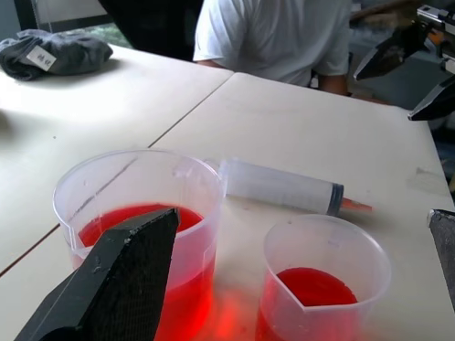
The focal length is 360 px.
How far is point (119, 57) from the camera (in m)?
0.69
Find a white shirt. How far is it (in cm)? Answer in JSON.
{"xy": [279, 19], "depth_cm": 95.9}
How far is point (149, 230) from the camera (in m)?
0.08
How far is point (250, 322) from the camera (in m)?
0.27
